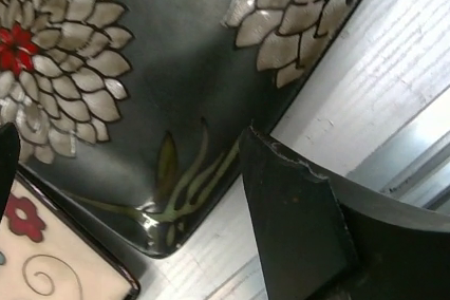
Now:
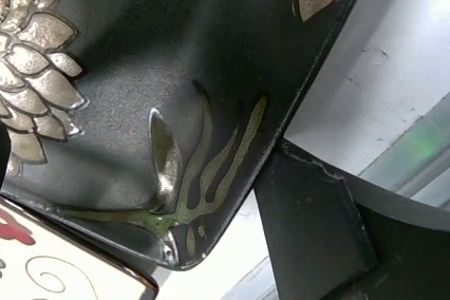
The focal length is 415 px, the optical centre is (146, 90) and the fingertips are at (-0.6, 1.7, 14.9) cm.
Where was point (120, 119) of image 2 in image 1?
[141, 135]
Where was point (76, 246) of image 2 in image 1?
[82, 240]
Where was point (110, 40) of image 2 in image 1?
[152, 78]
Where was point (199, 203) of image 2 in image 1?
[183, 205]
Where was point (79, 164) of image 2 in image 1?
[100, 164]
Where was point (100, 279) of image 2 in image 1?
[91, 279]
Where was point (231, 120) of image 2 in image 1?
[221, 146]
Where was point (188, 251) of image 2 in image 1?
[166, 243]
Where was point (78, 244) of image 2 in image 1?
[84, 238]
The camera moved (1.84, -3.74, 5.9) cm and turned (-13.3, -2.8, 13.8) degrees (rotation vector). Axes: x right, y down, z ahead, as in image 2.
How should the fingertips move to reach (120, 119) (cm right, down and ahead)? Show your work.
Same point in image 1: (141, 135)
Lens distortion: small
With the camera's turn undone = (141, 135) rotated by (13.3, 2.8, -13.8) degrees = (160, 37)
Parallax in y = 37 - 119 = -82 px
Pixels from centre = 37 - 90 = -53 px
Depth = (focal length * move down - pixels from centre * move ahead) / parallax = (415 * (-3.74) - (-53) * 5.9) / (-82) = (-1552.1 - (-312.7)) / (-82) = -1239.4 / (-82) = 15.1 cm
Right of the camera = (x - centre x) * depth / focal length = (120 - 146) * 15.1 / 415 = -0.9 cm
Down from the camera = (y - centre y) * depth / focal length = (119 - 90) * 15.1 / 415 = 1.1 cm
Offset = (right, down, depth) - fingertips = (-0.9, 1.1, 15.1) - (-0.6, 1.7, 14.9) = (-0.3, -0.6, 0.2) cm
If I closed now, would that point be between the fingertips? maybe
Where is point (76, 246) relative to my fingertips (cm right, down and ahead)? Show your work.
Same point in image 1: (82, 240)
Lens distortion: small
With the camera's turn undone = (82, 240) rotated by (13.3, 2.8, -13.8) degrees = (130, 146)
Parallax in y = 146 - 246 = -100 px
Pixels from centre = 146 - 90 = 56 px
Depth = (focal length * move down - pixels from centre * move ahead) / parallax = (415 * (-3.74) - 56 * 5.9) / (-100) = (-1552.1 - 330.4) / (-100) = -1882.5 / (-100) = 18.8 cm
Right of the camera = (x - centre x) * depth / focal length = (76 - 146) * 18.8 / 415 = -3.2 cm
Down from the camera = (y - centre y) * depth / focal length = (246 - 90) * 18.8 / 415 = 7.1 cm
Offset = (right, down, depth) - fingertips = (-3.2, 7.1, 18.8) - (-0.6, 1.7, 14.9) = (-2.6, 5.4, 3.9) cm
If I closed now, would that point be between the fingertips? no
